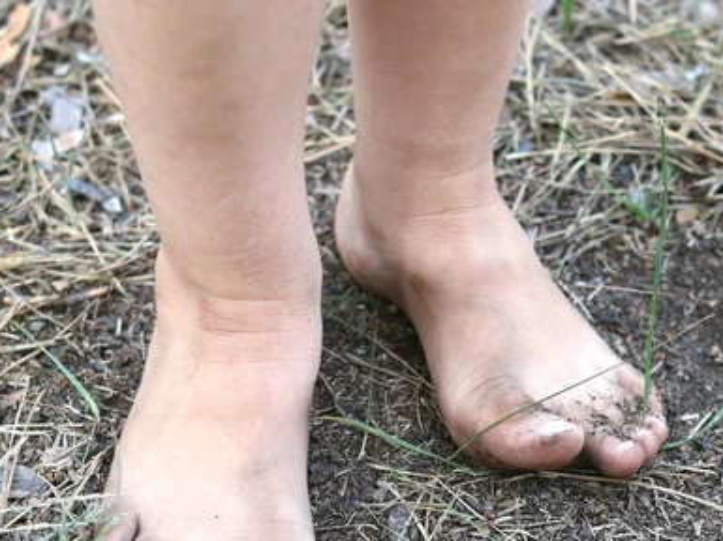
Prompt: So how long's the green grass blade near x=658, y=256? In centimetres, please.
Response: About 11.0 cm, I think.

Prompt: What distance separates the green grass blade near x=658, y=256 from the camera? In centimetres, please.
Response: It's about 62.5 cm away.

